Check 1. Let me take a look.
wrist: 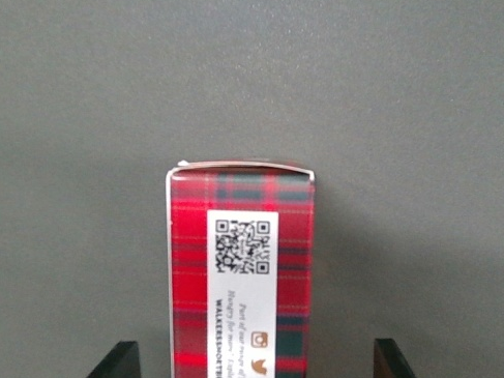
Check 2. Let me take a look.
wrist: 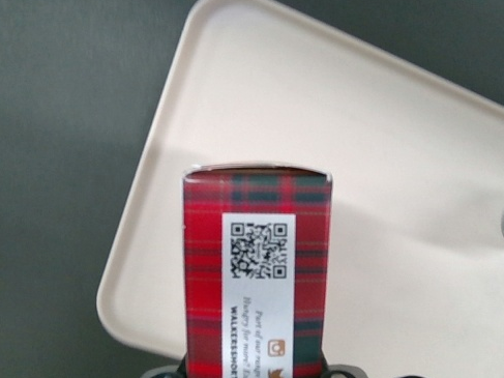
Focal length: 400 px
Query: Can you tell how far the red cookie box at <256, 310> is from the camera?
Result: 12.1 cm
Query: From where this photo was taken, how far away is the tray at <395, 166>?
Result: 29.7 cm
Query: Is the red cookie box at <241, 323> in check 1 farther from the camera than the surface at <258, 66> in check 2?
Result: nope
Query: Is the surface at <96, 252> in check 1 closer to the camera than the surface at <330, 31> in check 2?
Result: yep
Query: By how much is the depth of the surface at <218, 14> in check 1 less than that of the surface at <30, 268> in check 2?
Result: 9.9 cm
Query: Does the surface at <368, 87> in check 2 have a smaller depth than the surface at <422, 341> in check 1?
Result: nope
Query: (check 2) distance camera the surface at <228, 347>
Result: 12.2 cm
